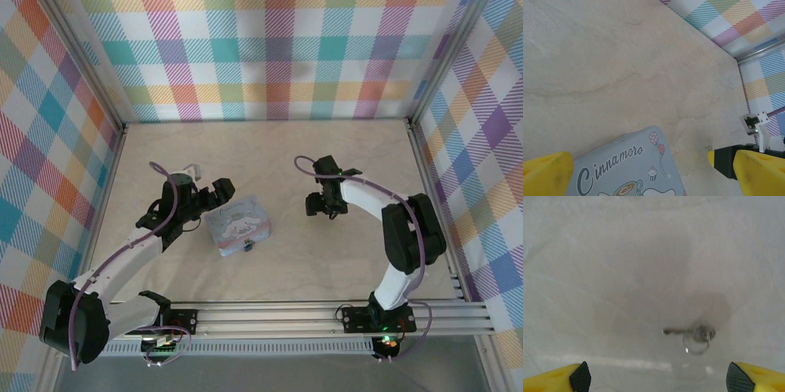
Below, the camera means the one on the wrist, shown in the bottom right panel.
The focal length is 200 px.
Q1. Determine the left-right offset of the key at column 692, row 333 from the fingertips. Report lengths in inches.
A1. Right by 0.8 in

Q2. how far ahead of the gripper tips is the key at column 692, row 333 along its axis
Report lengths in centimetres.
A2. 2.9 cm

